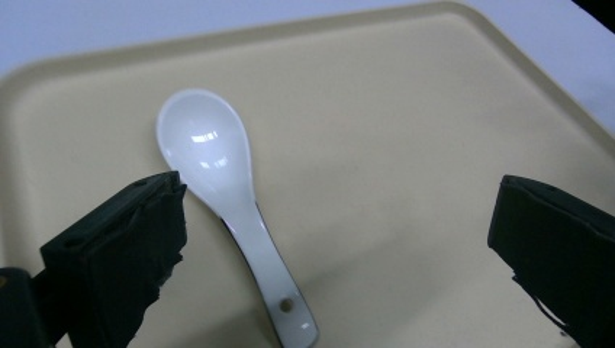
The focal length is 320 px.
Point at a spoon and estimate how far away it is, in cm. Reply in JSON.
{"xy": [202, 135], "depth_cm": 16.5}
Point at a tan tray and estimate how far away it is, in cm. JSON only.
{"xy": [396, 105], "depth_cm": 22.8}
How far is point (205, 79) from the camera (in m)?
0.203
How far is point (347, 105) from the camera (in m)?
0.218
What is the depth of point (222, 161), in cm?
16.6
